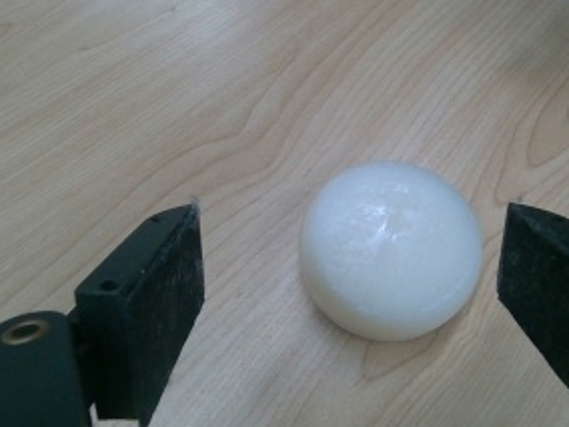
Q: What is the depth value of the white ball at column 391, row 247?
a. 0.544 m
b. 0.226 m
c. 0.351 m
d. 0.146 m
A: d
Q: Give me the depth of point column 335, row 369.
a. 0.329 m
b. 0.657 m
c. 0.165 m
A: c
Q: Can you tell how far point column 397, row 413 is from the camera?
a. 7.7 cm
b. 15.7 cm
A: b
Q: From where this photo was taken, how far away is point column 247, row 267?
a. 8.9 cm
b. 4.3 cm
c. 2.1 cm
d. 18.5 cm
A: d
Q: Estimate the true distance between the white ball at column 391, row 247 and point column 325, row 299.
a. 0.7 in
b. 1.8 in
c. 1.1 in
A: c
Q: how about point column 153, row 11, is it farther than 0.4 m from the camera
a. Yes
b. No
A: b
